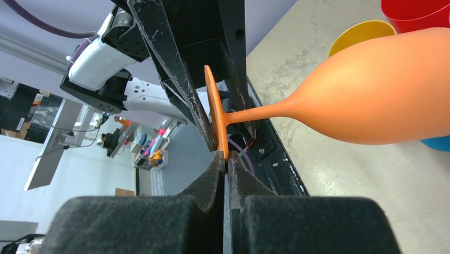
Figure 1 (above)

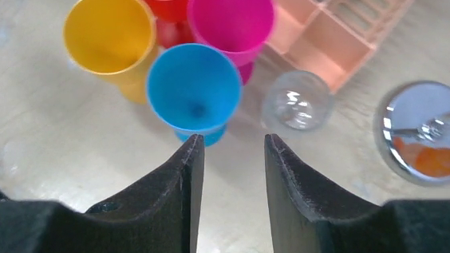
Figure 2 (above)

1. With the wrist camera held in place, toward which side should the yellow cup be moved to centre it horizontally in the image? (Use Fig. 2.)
Right.
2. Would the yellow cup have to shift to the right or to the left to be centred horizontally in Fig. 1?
Left.
